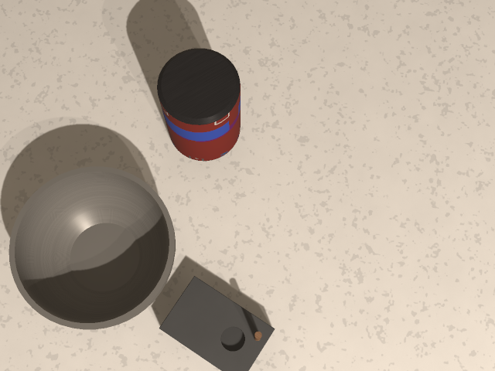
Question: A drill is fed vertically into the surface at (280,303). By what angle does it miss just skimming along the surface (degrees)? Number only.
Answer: 90

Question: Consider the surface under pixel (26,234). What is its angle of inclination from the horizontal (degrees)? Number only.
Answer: 77

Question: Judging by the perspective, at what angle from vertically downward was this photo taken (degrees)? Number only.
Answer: 16

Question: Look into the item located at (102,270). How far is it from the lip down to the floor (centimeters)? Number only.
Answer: 5.8

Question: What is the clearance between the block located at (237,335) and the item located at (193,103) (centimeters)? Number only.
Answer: 12.0

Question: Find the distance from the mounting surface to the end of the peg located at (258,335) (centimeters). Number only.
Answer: 3.4

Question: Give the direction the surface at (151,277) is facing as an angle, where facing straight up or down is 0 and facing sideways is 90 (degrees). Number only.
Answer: 47

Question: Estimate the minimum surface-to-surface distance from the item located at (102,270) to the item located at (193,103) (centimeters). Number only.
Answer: 5.5

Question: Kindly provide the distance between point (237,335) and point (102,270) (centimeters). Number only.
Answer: 14.6

